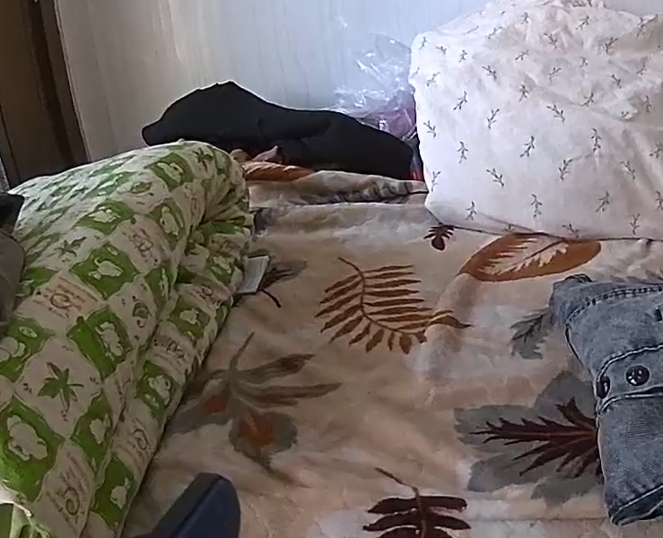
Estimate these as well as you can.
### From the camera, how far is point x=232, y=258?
21.9 inches

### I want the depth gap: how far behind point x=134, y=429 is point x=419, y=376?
2.7 inches

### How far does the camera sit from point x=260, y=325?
19.9 inches

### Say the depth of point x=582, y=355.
13.5 inches

